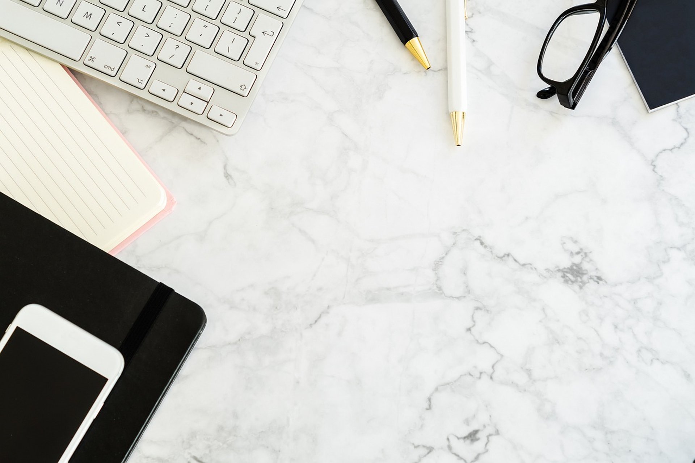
Question: What's your best estimate of how long the keyboard key near (x=222, y=73) is in inches?
Answer: 1.6 inches

Question: 0.8 inches of clearance, enough for the black elastic closure band near (x=144, y=321)? Answer yes or no.
Answer: Yes

Question: dist the keyboard key near (x=222, y=73) to the black elastic closure band near (x=144, y=321) in inches?
Answer: 6.2 inches

